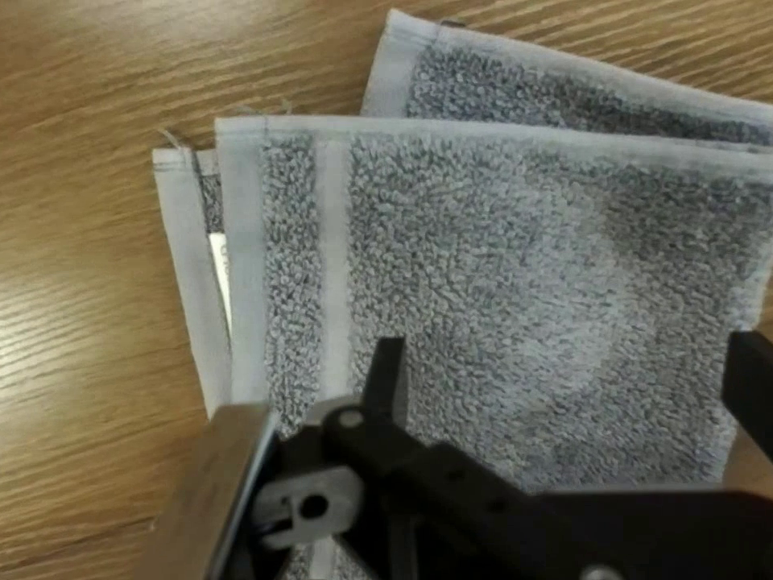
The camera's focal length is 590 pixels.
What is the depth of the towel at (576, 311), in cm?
20.9
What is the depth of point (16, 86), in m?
0.190
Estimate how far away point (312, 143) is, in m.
0.185
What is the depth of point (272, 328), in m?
0.213
